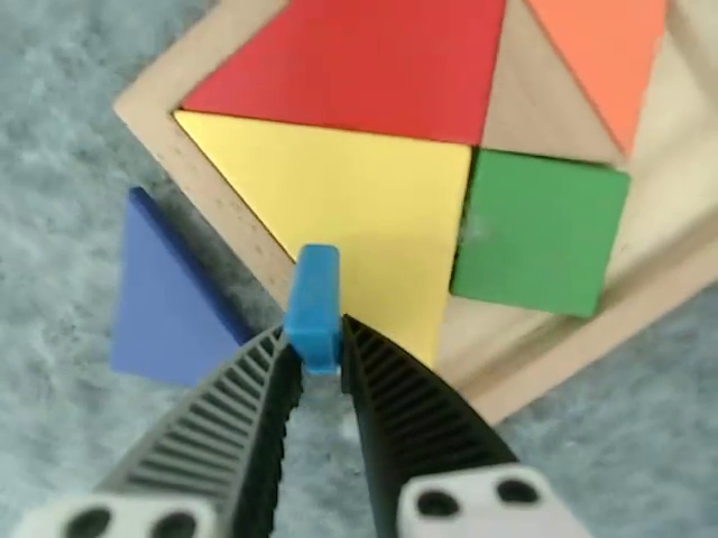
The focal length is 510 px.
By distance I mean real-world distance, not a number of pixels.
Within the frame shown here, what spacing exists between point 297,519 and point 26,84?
0.456 feet

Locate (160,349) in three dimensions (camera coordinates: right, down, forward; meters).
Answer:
(-0.051, 0.021, 0.132)

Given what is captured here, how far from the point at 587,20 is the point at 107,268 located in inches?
5.10

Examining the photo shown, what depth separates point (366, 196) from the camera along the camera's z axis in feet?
0.40

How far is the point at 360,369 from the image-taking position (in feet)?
0.34

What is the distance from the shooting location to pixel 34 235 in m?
0.13

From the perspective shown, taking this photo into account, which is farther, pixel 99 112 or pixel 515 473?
pixel 99 112

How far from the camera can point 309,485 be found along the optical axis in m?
0.15

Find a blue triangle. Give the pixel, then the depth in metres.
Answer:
[169, 296], 0.127 metres

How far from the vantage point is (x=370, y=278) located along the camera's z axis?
4.95 inches

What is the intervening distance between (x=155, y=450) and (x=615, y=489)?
13.1 cm

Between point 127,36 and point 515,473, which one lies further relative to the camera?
point 127,36

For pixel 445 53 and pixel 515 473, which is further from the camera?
pixel 445 53

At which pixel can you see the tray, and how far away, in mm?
[152,110], 117 mm

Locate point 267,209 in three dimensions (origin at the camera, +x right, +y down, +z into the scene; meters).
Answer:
(-0.022, -0.015, 0.122)

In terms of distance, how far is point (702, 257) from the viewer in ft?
0.41

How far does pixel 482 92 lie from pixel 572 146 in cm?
2.4

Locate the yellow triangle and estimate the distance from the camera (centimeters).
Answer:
(359, 214), 12.2 centimeters

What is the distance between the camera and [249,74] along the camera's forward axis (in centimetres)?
11.5

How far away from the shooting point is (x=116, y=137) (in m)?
0.13
